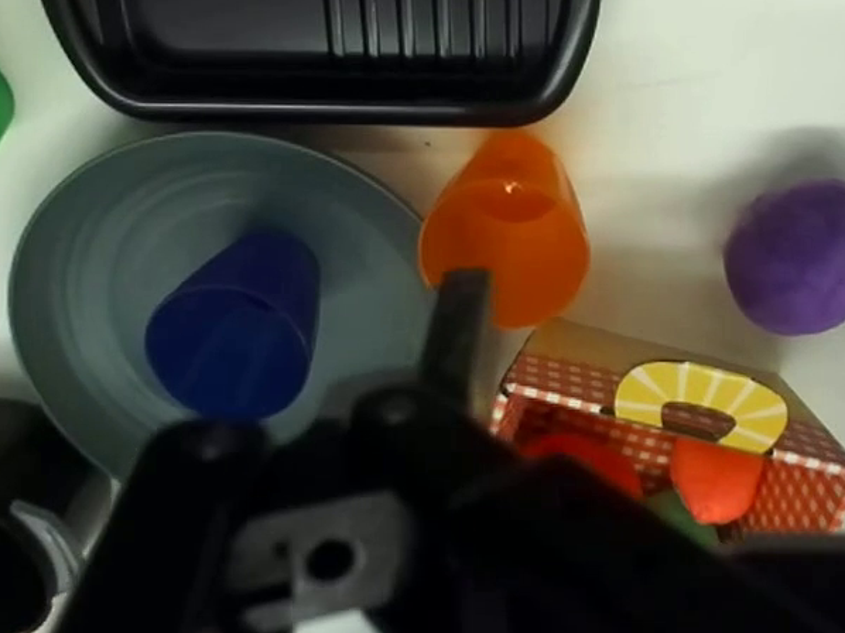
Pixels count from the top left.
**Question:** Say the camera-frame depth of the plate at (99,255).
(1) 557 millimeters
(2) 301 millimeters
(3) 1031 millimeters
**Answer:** (1)

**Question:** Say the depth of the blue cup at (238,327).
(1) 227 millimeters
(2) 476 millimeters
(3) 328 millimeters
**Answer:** (2)

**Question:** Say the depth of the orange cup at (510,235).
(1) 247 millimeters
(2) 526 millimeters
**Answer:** (2)

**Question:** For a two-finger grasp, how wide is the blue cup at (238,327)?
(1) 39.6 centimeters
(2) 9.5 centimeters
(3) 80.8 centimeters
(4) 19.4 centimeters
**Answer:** (2)

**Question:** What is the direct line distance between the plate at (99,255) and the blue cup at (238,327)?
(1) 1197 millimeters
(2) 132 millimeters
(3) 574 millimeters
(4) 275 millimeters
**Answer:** (2)

